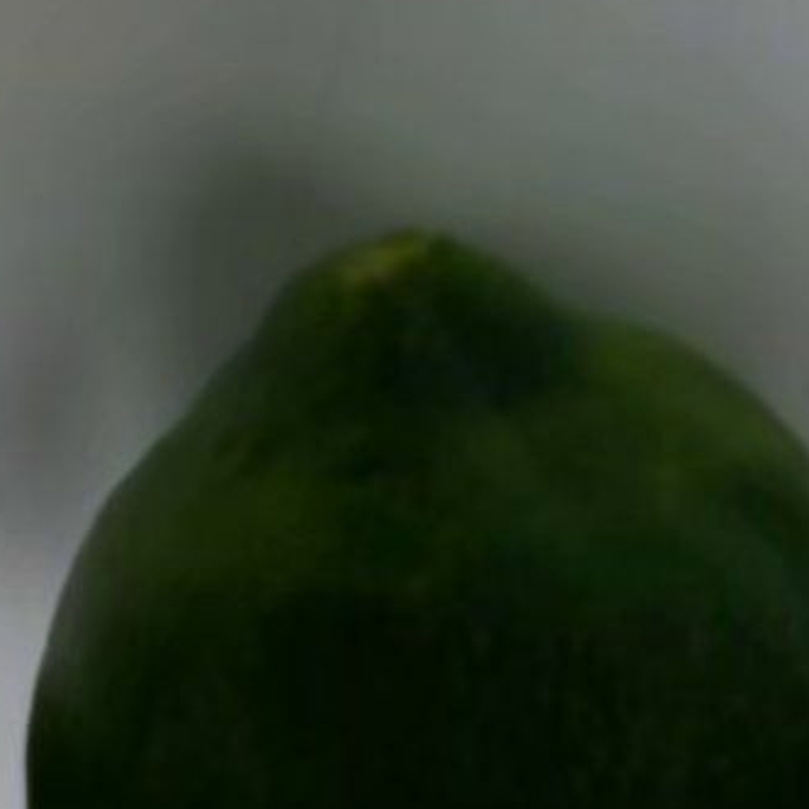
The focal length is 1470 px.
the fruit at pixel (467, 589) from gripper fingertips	34 mm
